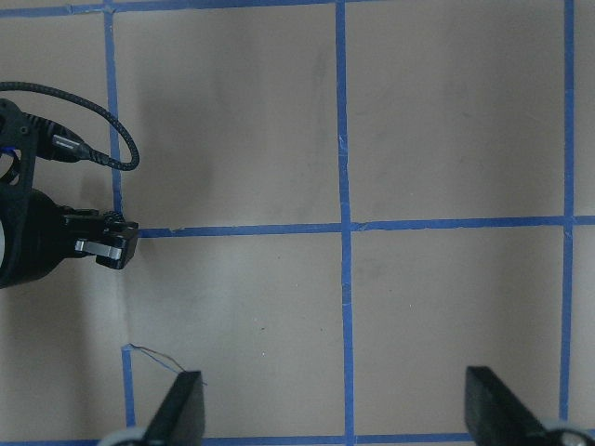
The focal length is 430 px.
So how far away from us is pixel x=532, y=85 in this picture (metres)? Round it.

Maybe 0.45 metres.

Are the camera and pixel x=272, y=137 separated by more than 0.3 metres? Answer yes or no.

yes

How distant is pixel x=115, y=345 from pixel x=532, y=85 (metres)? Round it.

They're about 0.53 metres apart.

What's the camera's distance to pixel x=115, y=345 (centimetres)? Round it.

48 centimetres, roughly.

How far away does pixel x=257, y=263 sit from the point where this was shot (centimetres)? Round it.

Its depth is about 47 centimetres.

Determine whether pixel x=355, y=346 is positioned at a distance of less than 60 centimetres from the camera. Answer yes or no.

yes

